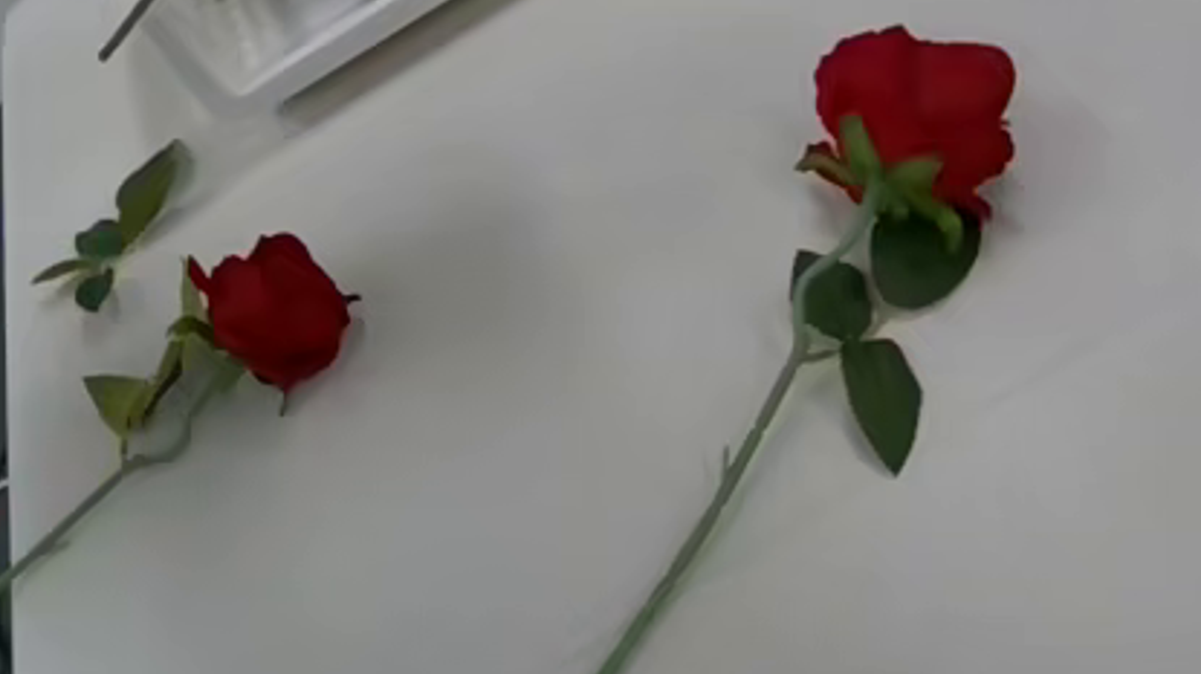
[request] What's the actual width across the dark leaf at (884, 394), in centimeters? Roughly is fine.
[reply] 3 centimeters
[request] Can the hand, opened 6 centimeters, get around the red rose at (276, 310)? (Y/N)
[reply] N
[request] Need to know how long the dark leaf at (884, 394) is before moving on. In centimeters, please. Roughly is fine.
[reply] 5 centimeters
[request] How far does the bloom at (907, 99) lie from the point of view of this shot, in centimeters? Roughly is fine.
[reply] 46 centimeters
